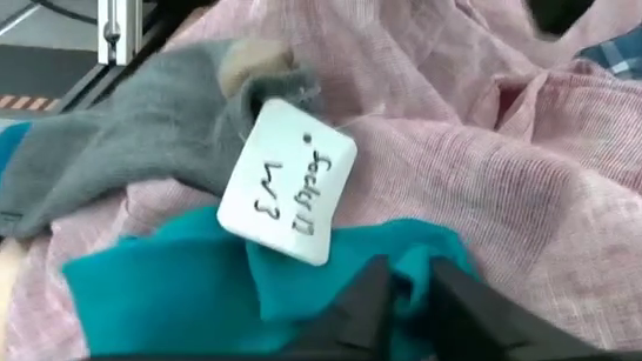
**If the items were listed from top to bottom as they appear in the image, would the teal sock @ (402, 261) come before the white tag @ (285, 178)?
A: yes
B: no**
B

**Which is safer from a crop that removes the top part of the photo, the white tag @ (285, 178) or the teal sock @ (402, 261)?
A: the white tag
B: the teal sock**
B

